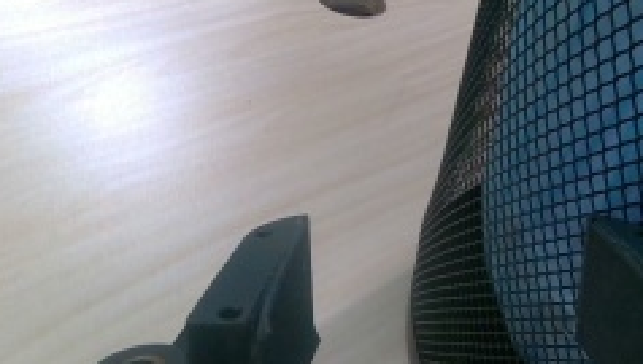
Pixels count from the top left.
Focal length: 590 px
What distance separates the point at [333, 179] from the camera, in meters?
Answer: ~0.282 meters
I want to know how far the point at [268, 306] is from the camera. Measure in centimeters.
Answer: ~8.0 centimeters
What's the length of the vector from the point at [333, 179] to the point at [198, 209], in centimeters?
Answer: ~6.4 centimeters
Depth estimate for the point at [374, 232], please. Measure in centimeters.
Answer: ~25.9 centimeters
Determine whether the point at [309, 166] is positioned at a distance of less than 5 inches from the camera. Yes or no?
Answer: no
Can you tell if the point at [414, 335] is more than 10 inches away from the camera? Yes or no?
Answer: no
